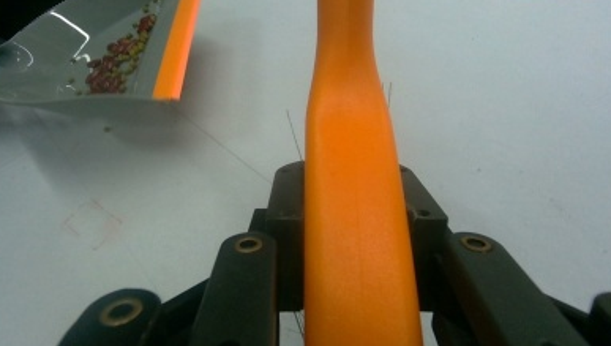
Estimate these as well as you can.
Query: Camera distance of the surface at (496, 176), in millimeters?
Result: Depth: 196 millimeters.
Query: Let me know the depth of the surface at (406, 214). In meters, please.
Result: The surface at (406, 214) sits about 0.078 meters away.
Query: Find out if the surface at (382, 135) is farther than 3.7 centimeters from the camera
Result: Yes
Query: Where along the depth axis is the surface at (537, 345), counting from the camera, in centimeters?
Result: 4.6 centimeters from the camera.
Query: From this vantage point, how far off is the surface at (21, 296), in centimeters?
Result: The surface at (21, 296) sits about 21.1 centimeters away.
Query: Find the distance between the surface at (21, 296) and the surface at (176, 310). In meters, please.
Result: Around 0.215 meters, point to point.
